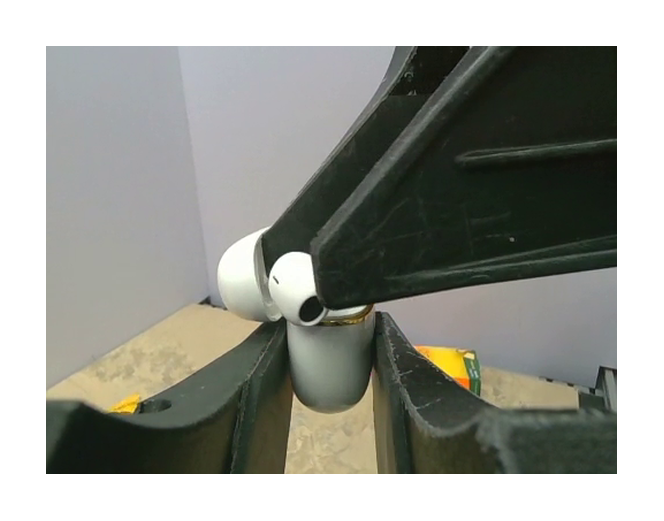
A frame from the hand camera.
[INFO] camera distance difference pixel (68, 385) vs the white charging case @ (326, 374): 56.2 centimetres
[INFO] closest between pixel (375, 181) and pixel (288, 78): Pixel (375, 181)
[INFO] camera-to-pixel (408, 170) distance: 8.6 centimetres
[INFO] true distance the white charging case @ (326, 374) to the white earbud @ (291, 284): 2.3 centimetres
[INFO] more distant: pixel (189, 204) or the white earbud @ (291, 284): Pixel (189, 204)
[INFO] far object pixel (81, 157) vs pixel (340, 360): Pixel (81, 157)
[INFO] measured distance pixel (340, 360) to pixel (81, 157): 68.5 centimetres
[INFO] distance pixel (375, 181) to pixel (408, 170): 0.7 centimetres
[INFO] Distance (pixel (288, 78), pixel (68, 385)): 56.6 centimetres
